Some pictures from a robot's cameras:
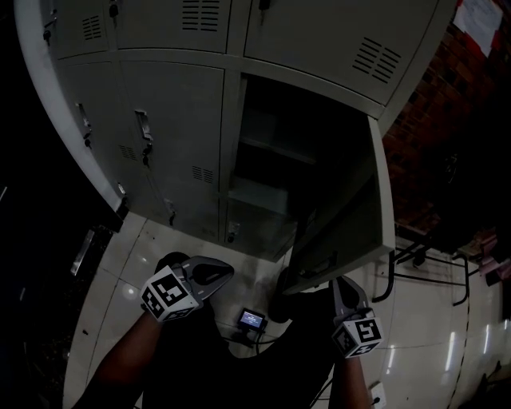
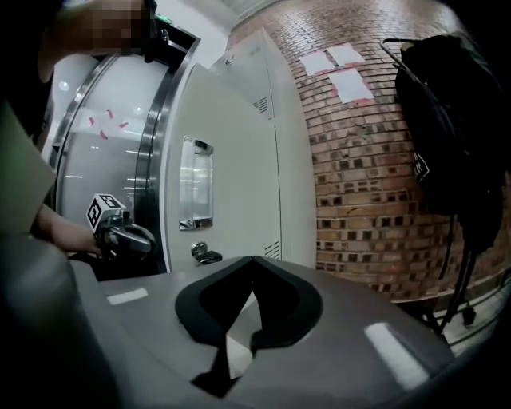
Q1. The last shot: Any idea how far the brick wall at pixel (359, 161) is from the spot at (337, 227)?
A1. Approx. 44.8 cm

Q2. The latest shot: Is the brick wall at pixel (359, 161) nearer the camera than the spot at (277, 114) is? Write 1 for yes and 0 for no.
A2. 0

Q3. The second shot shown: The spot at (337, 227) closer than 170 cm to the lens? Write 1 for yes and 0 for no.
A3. 1

